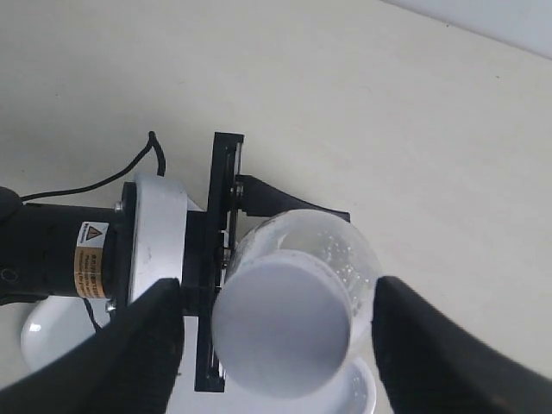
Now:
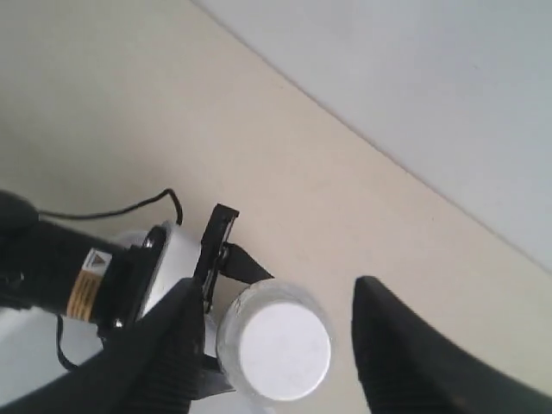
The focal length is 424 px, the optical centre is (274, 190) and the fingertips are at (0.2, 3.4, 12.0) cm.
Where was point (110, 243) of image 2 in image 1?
[107, 210]
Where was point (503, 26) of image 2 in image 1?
out of view
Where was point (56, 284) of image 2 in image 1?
[55, 269]
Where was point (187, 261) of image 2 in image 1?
[172, 215]
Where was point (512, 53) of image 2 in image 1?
out of view
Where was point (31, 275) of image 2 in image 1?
[27, 266]
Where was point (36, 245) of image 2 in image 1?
[21, 232]
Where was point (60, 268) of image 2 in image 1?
[54, 251]
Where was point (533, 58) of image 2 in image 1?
out of view
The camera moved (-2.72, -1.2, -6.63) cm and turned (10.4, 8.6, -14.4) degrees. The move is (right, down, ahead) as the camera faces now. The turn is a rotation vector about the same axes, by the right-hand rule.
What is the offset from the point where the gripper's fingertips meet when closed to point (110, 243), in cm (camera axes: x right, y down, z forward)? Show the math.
Match in image 1: (107, 210)
Lens distortion: small
With the camera's turn undone = (107, 210) rotated by (-10.4, -8.6, 14.4) degrees = (15, 237)
Parallax in x = 15 − 110 = -95 px
Pixels from centre = 15 − 274 = -259 px
Depth = (focal length × move right − pixels from centre × move ahead) / parallax = (424 × (-2.72) − (-259) × (-6.63)) / (-95) = (-1153.28 − 1717.17) / (-95) = -2870.45 / (-95) = 30.2 cm
Right of the camera = (x − centre x) × depth / focal length = (110 − 274) × 30.2 / 424 = -11.7 cm
Down from the camera = (y − centre y) × depth / focal length = (243 − 190) × 30.2 / 424 = 3.8 cm
Offset = (right, down, depth) − fingertips = (-11.7, 3.8, 30.2) − (0.2, 3.4, 12.0) = (-11.9, 0.4, 18.2) cm
Between the fingers? no
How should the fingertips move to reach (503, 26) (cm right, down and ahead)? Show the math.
Match in image 1: out of view, so can't triangulate
Estimated depth ≈ 26.5 cm
Right of the camera ≈ 14.1 cm
Down from the camera ≈ -10.2 cm
Offset = (right, down, depth) − fingertips = (14.1, -10.2, 26.5) − (0.2, 3.4, 12.0) = (13.9, -13.6, 14.5) cm
Between the fingers? no
